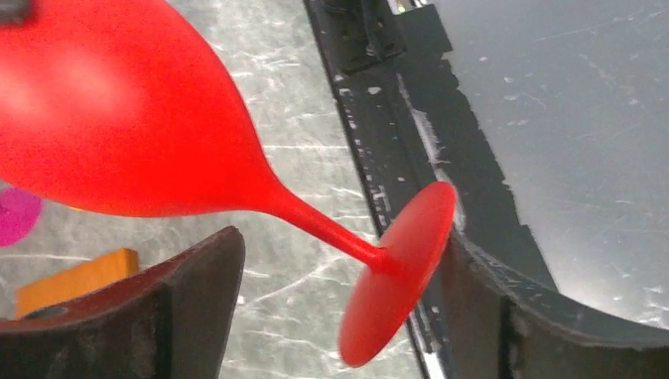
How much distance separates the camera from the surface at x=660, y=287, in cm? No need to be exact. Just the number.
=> 30
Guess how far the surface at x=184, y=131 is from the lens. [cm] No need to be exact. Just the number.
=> 13
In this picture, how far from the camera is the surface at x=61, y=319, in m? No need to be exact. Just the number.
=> 0.08
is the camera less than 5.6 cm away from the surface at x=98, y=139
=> no
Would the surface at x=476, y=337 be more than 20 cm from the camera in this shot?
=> no
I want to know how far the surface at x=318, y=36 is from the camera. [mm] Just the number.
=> 475
